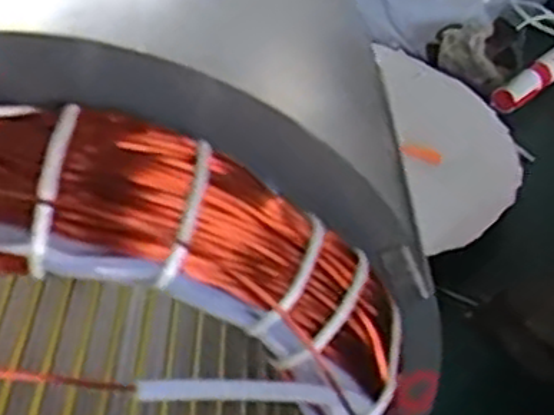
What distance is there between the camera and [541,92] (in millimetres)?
479

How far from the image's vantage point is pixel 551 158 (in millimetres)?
434

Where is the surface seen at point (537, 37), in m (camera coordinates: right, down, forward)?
(0.142, -0.093, 0.486)

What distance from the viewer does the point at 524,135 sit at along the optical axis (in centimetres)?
43.5

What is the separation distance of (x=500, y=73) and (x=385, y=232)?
0.31 m

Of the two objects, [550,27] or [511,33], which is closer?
[511,33]

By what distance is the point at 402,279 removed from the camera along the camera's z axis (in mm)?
173

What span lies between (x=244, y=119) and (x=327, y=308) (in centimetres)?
3.7

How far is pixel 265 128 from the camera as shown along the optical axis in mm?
158

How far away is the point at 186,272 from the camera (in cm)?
13.5

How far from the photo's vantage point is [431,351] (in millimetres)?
184

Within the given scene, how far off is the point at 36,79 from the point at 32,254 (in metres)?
0.04

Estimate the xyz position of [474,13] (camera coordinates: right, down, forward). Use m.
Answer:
(0.104, -0.102, 0.468)

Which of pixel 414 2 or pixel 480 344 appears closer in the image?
pixel 480 344

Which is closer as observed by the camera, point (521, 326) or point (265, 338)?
point (265, 338)

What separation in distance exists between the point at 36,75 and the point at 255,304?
0.06 metres

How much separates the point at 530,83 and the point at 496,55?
0.03 metres

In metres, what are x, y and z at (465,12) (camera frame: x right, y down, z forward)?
(0.099, -0.103, 0.468)

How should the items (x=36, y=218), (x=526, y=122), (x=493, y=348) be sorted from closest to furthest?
(x=36, y=218) → (x=493, y=348) → (x=526, y=122)

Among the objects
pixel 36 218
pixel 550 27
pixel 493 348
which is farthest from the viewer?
pixel 550 27

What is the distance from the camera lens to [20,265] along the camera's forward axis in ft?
0.42

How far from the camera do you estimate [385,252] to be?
16.9cm
